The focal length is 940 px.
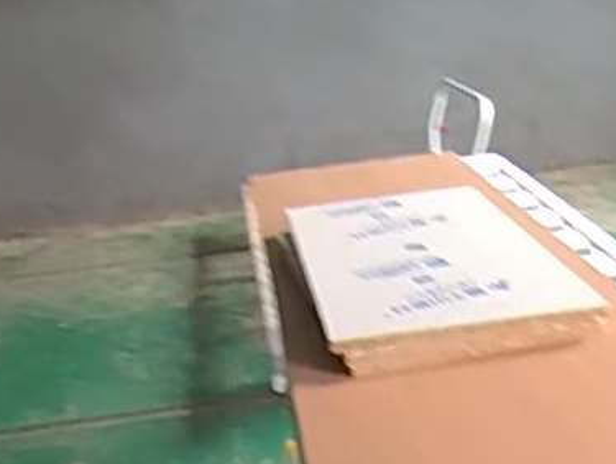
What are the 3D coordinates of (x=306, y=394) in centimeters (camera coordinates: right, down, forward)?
(-0.2, 23.4, 134.7)

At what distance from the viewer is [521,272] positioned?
158.5cm

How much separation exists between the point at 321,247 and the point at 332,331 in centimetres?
41.5

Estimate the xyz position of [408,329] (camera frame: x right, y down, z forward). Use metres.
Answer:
(0.157, 0.153, 1.465)

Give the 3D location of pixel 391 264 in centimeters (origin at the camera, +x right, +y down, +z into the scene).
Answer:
(15.1, 5.9, 169.3)

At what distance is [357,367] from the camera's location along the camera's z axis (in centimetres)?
138.5

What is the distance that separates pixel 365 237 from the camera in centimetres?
184.0

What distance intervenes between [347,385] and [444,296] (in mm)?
287

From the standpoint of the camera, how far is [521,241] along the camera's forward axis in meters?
1.68

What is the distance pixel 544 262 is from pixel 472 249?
17.0cm

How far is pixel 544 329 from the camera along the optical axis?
4.758 ft

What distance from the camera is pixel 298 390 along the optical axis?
53.12 inches

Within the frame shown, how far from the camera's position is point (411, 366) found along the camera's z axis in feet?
4.57

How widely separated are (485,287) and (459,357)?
0.646 ft

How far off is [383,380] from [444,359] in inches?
4.21

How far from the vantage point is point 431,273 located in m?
1.64

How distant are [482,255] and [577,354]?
1.086 feet

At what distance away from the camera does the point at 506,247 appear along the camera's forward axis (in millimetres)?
1678
